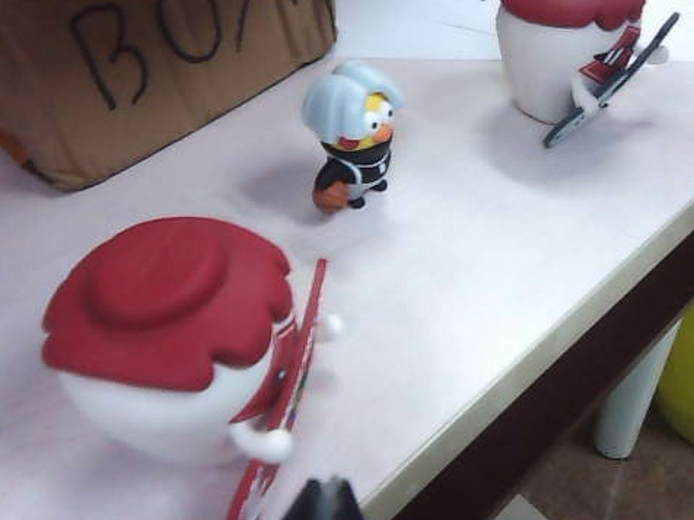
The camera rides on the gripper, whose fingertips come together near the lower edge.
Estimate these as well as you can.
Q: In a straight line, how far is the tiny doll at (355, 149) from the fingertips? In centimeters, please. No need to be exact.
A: 18 centimetres.
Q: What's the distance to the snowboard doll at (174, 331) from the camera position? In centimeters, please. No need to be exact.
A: 16 centimetres.
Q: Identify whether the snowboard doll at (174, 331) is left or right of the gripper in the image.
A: Left.
